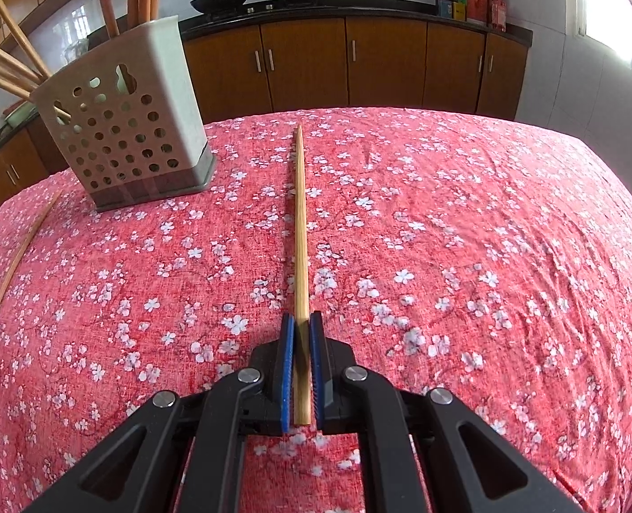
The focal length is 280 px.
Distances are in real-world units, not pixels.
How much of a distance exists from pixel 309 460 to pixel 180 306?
0.105 metres

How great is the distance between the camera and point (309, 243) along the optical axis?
0.166 metres

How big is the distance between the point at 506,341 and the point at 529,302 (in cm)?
3.4

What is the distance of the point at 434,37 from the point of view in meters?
0.936

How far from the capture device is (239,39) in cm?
89.1

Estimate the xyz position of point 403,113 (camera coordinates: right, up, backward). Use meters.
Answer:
(0.109, 0.173, -0.293)

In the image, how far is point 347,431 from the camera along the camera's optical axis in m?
0.068

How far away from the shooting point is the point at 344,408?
2.75 inches

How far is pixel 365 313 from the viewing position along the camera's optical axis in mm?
134

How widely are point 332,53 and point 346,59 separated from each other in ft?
0.247

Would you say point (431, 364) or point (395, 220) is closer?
point (431, 364)

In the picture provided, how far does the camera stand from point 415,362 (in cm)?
11.6

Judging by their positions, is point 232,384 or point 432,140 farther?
point 432,140

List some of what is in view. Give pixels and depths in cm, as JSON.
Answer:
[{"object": "holder", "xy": [132, 137], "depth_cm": 15.9}]

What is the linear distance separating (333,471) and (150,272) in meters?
0.155

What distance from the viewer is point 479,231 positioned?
0.544 feet

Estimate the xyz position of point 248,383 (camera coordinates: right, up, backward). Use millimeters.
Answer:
(-19, -38, -74)

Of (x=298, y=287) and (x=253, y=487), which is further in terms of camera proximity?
(x=298, y=287)
